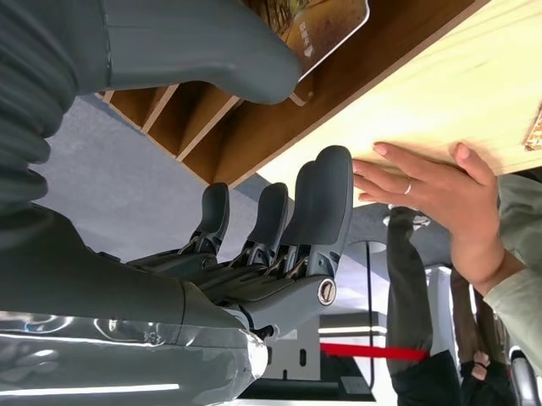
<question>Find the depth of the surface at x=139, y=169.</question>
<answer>7.5 ft, roughly.</answer>
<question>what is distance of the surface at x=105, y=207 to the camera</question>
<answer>Approximately 8.9 ft.</answer>
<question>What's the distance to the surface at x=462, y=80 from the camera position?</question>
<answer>1.0 ft.</answer>
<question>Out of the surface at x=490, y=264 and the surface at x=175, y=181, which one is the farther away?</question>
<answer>The surface at x=175, y=181 is further away.</answer>
